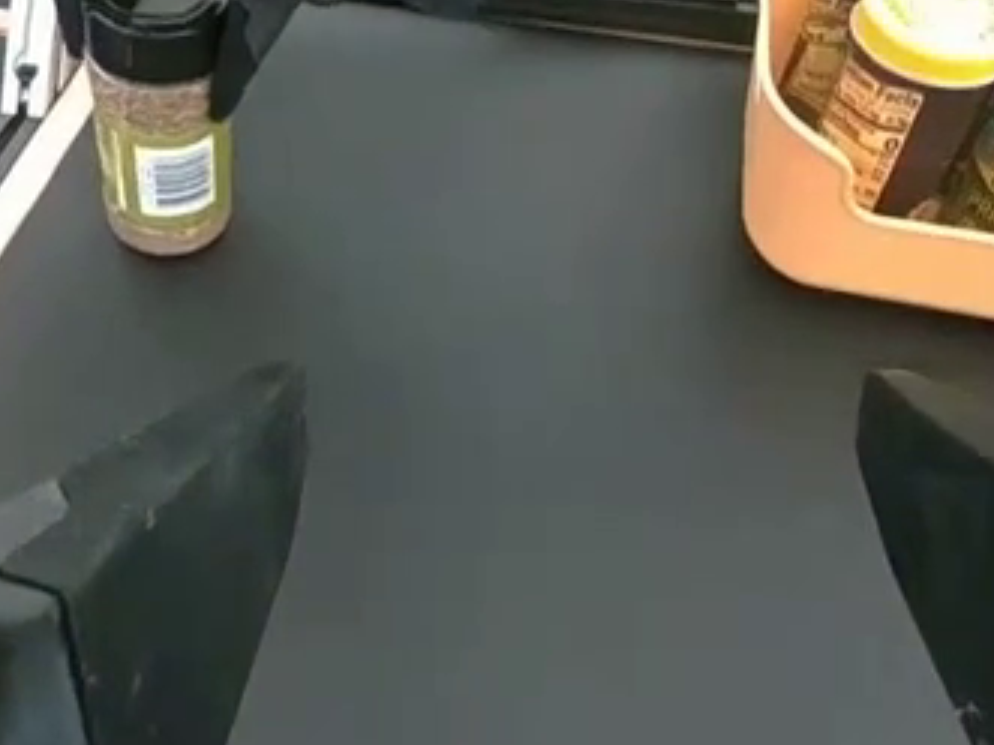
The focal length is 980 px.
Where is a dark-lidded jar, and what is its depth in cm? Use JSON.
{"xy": [154, 16], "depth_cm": 29.0}
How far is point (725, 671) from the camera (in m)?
0.269
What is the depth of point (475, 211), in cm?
38.2
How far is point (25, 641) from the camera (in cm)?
5.3
